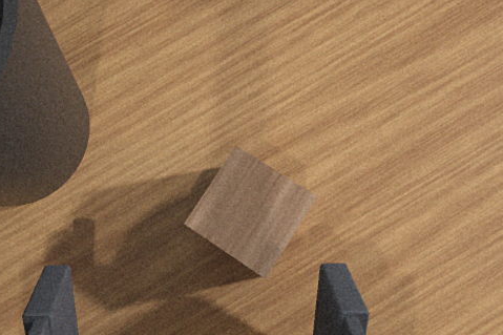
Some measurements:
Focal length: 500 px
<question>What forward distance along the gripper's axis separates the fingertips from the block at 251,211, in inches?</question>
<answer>0.3 inches</answer>
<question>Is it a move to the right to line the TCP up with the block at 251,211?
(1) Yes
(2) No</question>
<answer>(1) Yes</answer>
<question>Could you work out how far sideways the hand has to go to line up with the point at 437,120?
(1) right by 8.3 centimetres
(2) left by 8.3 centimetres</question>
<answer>(1) right by 8.3 centimetres</answer>
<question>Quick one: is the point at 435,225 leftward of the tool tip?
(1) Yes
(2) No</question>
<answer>(2) No</answer>
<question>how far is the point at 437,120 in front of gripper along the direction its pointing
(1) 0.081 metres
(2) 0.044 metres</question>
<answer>(2) 0.044 metres</answer>
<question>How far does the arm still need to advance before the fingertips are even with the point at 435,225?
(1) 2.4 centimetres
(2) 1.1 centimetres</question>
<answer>(1) 2.4 centimetres</answer>
